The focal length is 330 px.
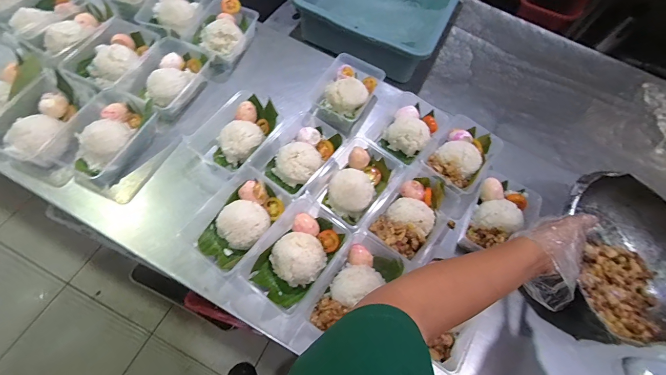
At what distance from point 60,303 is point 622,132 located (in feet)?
6.745

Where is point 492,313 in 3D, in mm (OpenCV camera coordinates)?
(278, 219, 581)

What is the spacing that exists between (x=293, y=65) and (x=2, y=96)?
0.559 m

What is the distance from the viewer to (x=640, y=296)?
592 millimetres

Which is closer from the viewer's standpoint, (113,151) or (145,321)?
(113,151)

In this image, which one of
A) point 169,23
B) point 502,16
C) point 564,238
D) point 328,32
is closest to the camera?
point 564,238

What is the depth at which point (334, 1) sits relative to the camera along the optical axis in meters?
0.930

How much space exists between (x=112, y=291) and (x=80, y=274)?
0.525ft

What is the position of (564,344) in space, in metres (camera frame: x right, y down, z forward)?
(0.400, 0.271, 0.576)

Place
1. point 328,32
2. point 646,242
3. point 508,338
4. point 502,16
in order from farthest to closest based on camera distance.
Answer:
point 502,16
point 328,32
point 646,242
point 508,338

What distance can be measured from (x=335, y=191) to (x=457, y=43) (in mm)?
739

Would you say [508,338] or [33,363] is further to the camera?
[33,363]

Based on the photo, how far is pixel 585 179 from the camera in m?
0.577

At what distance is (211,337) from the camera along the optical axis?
4.389 feet

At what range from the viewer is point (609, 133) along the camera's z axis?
0.939m

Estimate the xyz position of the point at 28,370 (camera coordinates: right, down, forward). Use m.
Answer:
(-1.096, 0.660, 1.202)

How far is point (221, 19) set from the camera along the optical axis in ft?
2.507

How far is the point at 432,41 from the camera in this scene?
842 mm

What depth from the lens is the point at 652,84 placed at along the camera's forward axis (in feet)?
3.425

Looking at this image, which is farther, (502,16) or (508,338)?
(502,16)

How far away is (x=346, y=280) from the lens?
529mm

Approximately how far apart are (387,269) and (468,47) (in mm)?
824

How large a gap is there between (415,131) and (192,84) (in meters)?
0.479
